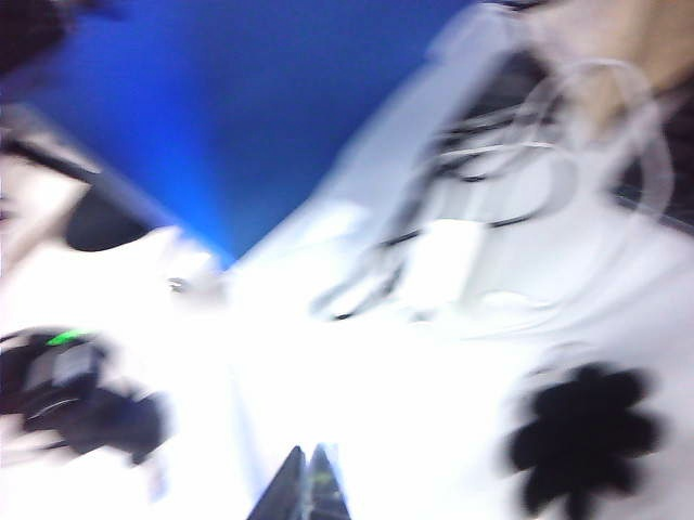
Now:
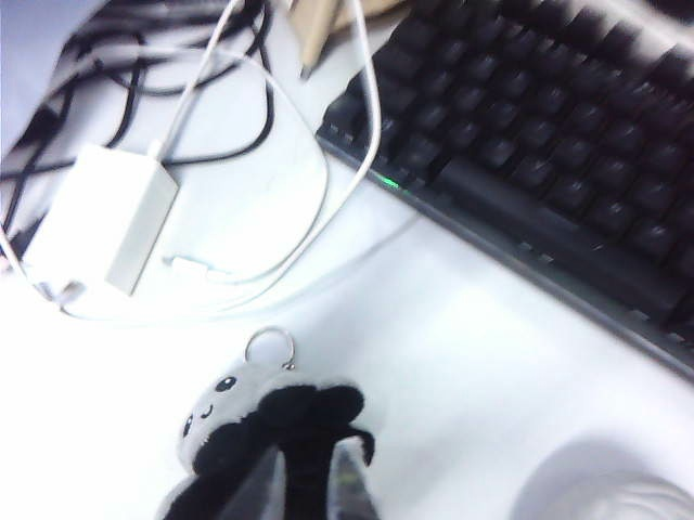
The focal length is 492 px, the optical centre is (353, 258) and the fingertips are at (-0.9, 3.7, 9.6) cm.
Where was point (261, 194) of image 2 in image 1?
[562, 242]
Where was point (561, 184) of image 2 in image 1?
out of view
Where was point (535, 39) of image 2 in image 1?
out of view
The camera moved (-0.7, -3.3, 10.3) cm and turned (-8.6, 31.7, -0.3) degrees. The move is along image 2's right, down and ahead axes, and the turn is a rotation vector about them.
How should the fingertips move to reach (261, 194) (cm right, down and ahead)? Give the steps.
Match in image 1: (562, 242)
Lens distortion: small
With the camera's turn undone = (562, 242) rotated by (8.6, -31.7, 0.3) degrees = (279, 169)
Parallax in y = 169 - 194 = -25 px
Pixels from centre = 169 - 258 = -89 px
Depth = (focal length * move down - pixels from centre * move ahead) / parallax = (492 * (-3.3) - (-89) * 10.3) / (-25) = (-1623.6 - (-916.7)) / (-25) = -706.9 / (-25) = 28.3 cm
Right of the camera = (x - centre x) * depth / focal length = (261 - 353) * 28.3 / 492 = -5.3 cm
Down from the camera = (y - centre y) * depth / focal length = (194 - 258) * 28.3 / 492 = -3.7 cm
From the fingertips = (right, down, depth) - fingertips = (-5.3, -3.7, 28.3) - (-0.9, 3.7, 9.6) = (-4.4, -7.4, 18.7) cm
Between the fingers? no
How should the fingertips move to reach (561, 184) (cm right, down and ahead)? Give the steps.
Match in image 1: out of view, so can't triangulate
Depth ≈ 22.5 cm
Right of the camera = (x - centre x) * depth / focal length = (561 - 353) * 22.5 / 492 = 9.5 cm
Down from the camera = (y - centre y) * depth / focal length = (184 - 258) * 22.5 / 492 = -3.4 cm
From the fingertips = (right, down, depth) - fingertips = (9.5, -3.4, 22.5) - (-0.9, 3.7, 9.6) = (10.4, -7.1, 12.9) cm
Between the fingers? no
